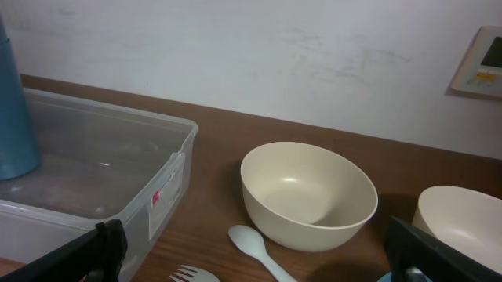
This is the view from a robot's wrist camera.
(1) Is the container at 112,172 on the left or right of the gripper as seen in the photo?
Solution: left
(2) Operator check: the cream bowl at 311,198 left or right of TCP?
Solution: right
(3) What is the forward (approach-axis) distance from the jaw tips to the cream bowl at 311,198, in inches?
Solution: 9.3 in
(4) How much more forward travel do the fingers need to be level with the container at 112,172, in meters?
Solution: 0.246 m
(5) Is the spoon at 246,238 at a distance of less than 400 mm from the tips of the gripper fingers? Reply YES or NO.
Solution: YES
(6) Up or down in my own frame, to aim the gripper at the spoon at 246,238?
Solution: down
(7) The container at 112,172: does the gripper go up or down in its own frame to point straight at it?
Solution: down
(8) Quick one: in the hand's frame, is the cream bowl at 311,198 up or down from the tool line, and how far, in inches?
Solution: 6.4 in down
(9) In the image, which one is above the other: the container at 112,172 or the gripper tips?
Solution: the container at 112,172
